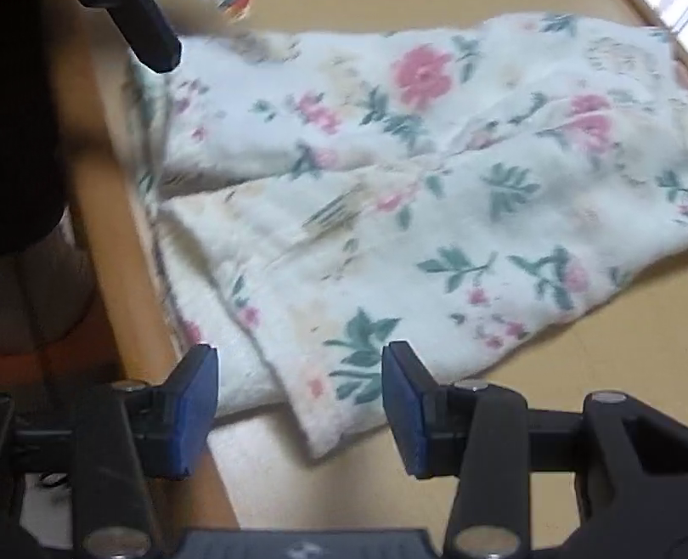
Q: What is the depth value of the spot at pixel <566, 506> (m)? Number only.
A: 0.212
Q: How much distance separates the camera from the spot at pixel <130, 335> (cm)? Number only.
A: 19.1
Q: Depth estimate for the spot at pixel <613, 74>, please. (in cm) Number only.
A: 29.5
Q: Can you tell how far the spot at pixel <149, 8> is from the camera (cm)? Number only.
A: 16.7
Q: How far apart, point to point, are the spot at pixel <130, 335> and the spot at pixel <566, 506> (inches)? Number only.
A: 6.5
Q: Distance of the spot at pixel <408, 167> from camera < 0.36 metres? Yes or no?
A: yes
